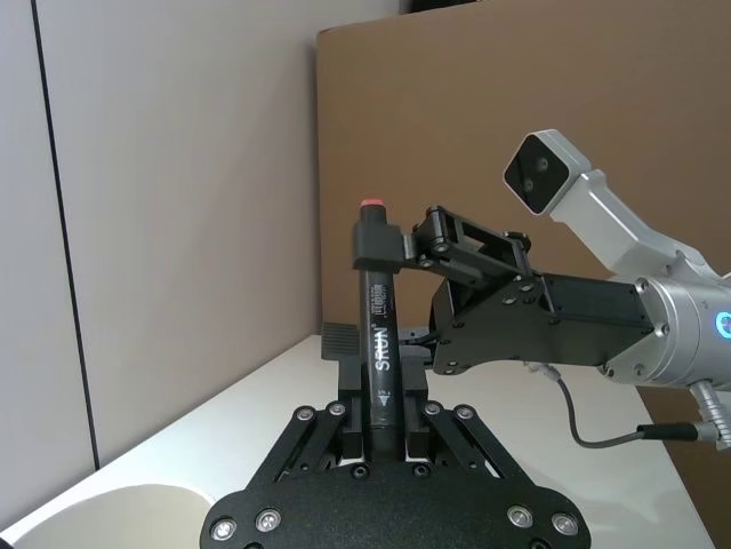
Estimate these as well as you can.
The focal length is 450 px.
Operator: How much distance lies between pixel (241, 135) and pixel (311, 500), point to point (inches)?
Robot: 22.3
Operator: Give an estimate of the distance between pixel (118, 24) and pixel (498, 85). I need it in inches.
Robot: 18.6
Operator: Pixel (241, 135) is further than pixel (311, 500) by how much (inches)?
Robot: 19.3
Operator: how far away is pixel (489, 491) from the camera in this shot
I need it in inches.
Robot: 4.2
